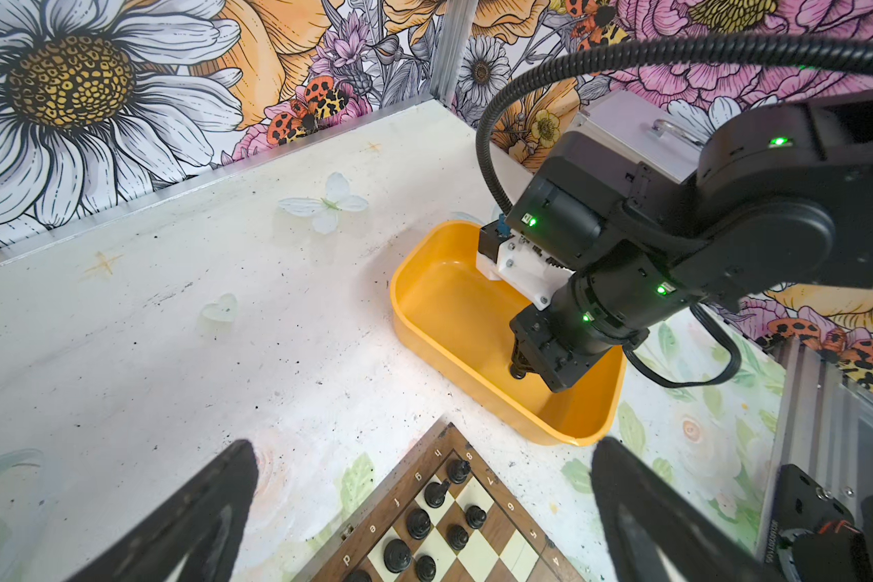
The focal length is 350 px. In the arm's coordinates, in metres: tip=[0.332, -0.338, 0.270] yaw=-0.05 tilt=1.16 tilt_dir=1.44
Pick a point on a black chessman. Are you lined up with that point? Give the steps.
Black chessman: at (436, 489)
Going straight down, the gripper lands at: (368, 531)
Gap right in the image: about 0.054 m
Gap up in the image: about 0.027 m
Image right, in the arm's axes = (cos(yaw), sin(yaw)) = (cos(-0.05), sin(-0.05)) = (0.999, -0.050)
Image up, in the arm's axes = (-sin(yaw), cos(yaw)) = (0.050, 0.999)
Move = gap right * image right + gap up * image up = 0.054 * (0.999, -0.050) + 0.027 * (0.050, 0.999) = (0.055, 0.024) m
Target = tip + move = (0.332, -0.338) + (0.055, 0.024) = (0.387, -0.314) m
Distance to move = sqrt(0.055^2 + 0.024^2) = 0.060 m
Lined up (within 0.02 m)? 0.060 >= 0.02, so no
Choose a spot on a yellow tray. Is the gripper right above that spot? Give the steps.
Yellow tray: at (454, 310)
Going straight down, the gripper lands at: (368, 531)
Gap right in the image: about 0.084 m
Gap up in the image: about 0.207 m
Image right, in the arm's axes = (cos(yaw), sin(yaw)) = (cos(-0.05), sin(-0.05)) = (0.999, -0.050)
Image up, in the arm's axes = (-sin(yaw), cos(yaw)) = (0.050, 0.999)
Move = gap right * image right + gap up * image up = 0.084 * (0.999, -0.050) + 0.207 * (0.050, 0.999) = (0.094, 0.203) m
Target = tip + move = (0.332, -0.338) + (0.094, 0.203) = (0.426, -0.135) m
Distance to move = sqrt(0.094^2 + 0.203^2) = 0.224 m
Lined up (within 0.02 m)? 0.224 >= 0.02, so no
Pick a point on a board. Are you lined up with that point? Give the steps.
Board: at (508, 551)
Going straight down, the gripper lands at: (368, 531)
Gap right in the image: about 0.117 m
Gap up in the image: about -0.011 m
Image right, in the arm's axes = (cos(yaw), sin(yaw)) = (cos(-0.05), sin(-0.05)) = (0.999, -0.050)
Image up, in the arm's axes = (-sin(yaw), cos(yaw)) = (0.050, 0.999)
Move = gap right * image right + gap up * image up = 0.117 * (0.999, -0.050) + (-0.011) * (0.050, 0.999) = (0.116, -0.017) m
Target = tip + move = (0.332, -0.338) + (0.116, -0.017) = (0.448, -0.355) m
Distance to move = sqrt(0.116^2 + (-0.017)^2) = 0.117 m
Lined up (within 0.02 m)? 0.117 >= 0.02, so no
